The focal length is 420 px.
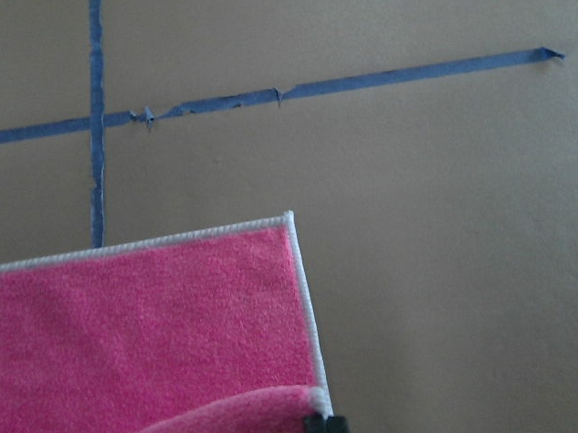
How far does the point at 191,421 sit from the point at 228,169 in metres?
0.150

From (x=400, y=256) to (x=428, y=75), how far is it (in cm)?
12.9

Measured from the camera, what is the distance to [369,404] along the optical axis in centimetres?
23.8

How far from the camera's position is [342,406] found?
23.8cm

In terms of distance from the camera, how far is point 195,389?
23.8 cm

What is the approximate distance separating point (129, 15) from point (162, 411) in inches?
10.93

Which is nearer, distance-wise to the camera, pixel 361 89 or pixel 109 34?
pixel 361 89

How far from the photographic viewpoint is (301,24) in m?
0.308

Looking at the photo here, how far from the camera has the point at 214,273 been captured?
0.254m

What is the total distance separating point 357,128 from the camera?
28.4 cm

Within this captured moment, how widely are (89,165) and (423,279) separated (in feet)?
0.753

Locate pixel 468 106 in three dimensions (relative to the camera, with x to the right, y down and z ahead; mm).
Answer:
(121, -74, 284)

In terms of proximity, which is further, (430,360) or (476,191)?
(476,191)

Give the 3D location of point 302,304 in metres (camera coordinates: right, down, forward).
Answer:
(0.008, 0.050, 0.242)

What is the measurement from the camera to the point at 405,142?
0.279m

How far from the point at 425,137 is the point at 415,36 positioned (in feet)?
0.256

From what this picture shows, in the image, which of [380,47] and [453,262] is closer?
[453,262]

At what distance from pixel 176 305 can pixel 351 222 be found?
4.64 inches

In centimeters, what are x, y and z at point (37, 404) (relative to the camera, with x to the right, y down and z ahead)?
(-14.4, 10.7, 24.1)

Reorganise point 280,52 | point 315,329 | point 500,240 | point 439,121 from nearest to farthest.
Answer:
point 315,329, point 500,240, point 439,121, point 280,52

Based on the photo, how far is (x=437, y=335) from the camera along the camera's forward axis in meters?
0.246

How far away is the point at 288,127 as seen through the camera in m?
0.286

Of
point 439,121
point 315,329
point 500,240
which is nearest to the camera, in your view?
point 315,329
